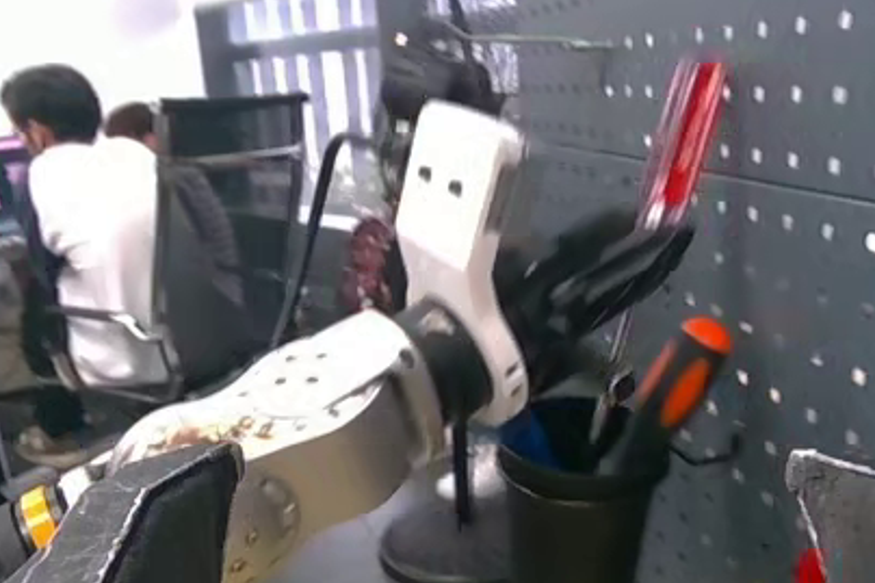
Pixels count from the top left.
### What is the distance between the camera and the slim red-handled screwdriver at column 685, row 369?
a. 16.4cm
b. 7.7cm
c. 35.0cm
c

### Need to know how long the slim red-handled screwdriver at column 685, row 369 is before moving on.
a. 4.5cm
b. 7.5cm
b

### Ignore everything else; how wide is the slim red-handled screwdriver at column 685, row 369?
a. 2.3cm
b. 1.3cm
a

